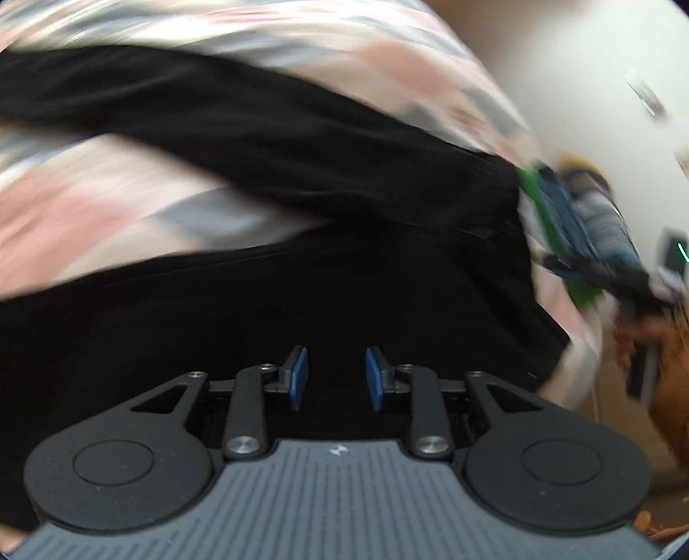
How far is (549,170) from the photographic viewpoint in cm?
45.5

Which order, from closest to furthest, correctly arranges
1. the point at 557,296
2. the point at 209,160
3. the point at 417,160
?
the point at 209,160 < the point at 417,160 < the point at 557,296

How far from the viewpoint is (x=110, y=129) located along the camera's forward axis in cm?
22.5

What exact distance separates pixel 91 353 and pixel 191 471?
164 millimetres

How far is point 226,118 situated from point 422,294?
255 mm

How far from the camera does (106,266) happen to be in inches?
7.02

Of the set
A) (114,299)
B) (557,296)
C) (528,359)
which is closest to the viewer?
(114,299)

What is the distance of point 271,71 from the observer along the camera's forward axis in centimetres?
33.5

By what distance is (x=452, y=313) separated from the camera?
273mm

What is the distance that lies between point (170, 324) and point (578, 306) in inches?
23.70

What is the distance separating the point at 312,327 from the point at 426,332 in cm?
9.8

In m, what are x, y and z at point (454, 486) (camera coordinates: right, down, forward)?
(0.022, 0.040, 0.046)

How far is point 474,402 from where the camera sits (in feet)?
0.259

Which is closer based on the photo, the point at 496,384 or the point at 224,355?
the point at 496,384

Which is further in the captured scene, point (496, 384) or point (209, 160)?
point (209, 160)

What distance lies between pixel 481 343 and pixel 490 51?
1.972 m

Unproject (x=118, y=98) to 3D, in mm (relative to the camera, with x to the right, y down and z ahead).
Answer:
(-229, -181, 237)

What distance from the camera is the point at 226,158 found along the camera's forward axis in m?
0.257

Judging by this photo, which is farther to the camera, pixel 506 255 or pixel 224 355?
pixel 506 255

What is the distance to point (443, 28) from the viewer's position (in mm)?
785

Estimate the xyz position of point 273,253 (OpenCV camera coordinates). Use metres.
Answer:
(-0.049, -0.013, 0.239)

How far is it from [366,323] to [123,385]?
0.181m

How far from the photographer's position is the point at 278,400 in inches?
3.57
